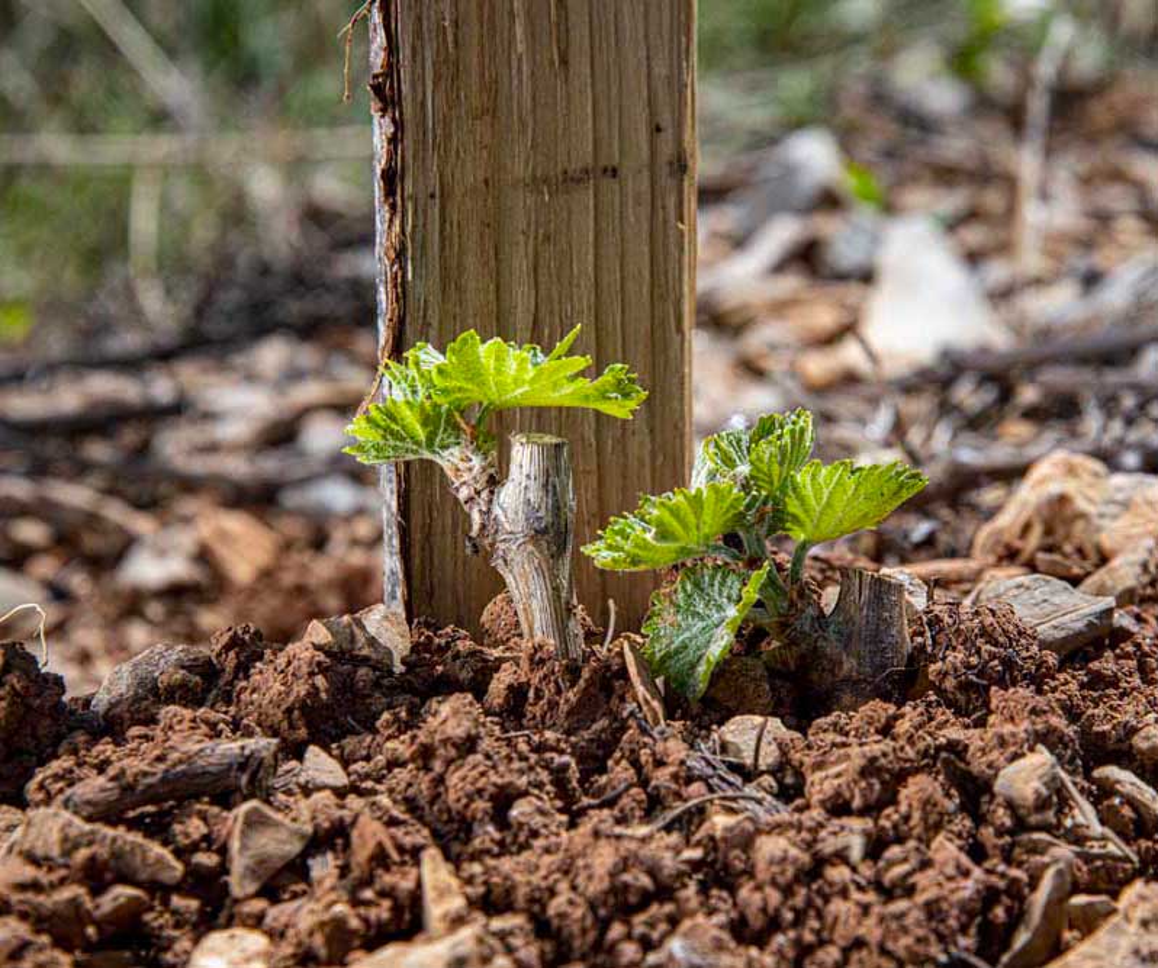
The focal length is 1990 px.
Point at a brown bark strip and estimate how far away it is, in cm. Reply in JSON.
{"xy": [177, 780], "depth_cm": 34.9}
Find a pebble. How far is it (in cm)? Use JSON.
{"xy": [260, 846], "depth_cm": 33.7}
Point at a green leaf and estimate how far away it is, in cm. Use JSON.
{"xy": [530, 378], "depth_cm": 36.5}
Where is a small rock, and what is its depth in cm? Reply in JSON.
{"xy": [108, 841], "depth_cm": 33.4}
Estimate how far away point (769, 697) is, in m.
0.378
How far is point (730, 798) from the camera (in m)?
0.347
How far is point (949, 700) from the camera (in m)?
0.376
